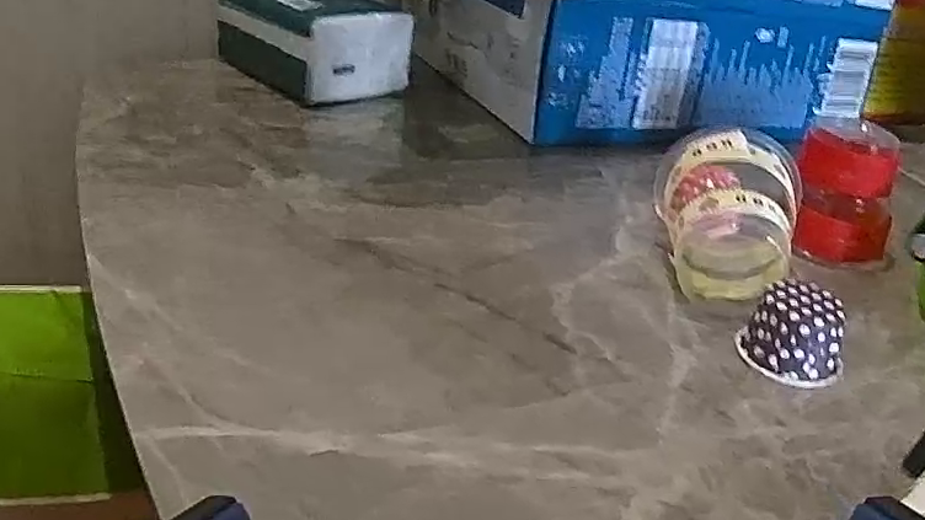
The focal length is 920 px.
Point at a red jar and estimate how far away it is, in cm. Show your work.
Location: (845, 164)
Edges: (842, 263), (851, 121)
Size in the image = √((851 - 842)² + (263 - 121)²) = 142 px
True size ≈ 8.0 cm
Distance = focal length × true size / size in the image = 920 × 8.0 / 142 = 51.8 cm
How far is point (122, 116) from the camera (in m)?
0.550
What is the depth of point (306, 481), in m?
0.291
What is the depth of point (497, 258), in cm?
44.8
